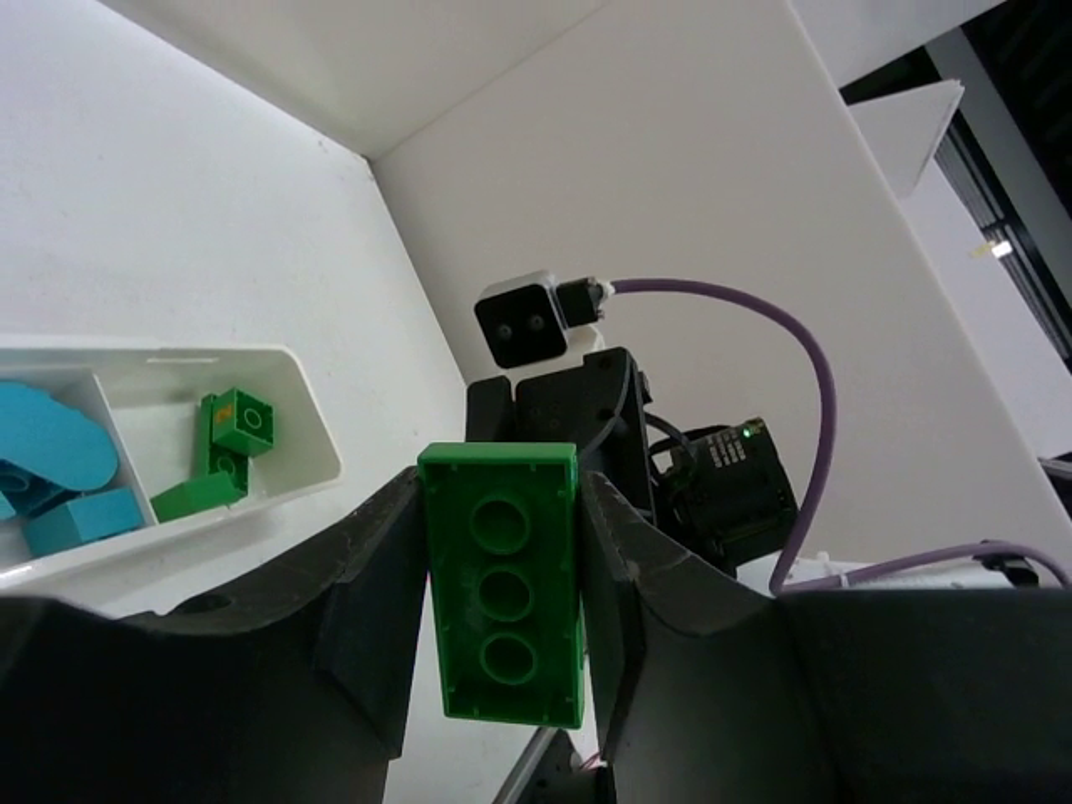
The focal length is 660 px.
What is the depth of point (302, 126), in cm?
73.8
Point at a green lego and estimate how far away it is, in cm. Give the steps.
Position in the image: (243, 419)
Edge pixels: (211, 422), (273, 422)
Apparent span = 273 - 211 = 62 px
Physical span ~ 3.7 cm
Depth = focal length * physical span / apparent span = 660 * 3.7 / 62 = 39.4 cm
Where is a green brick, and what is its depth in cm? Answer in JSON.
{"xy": [496, 498], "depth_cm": 13.1}
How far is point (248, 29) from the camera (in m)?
0.624
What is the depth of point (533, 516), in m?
0.134
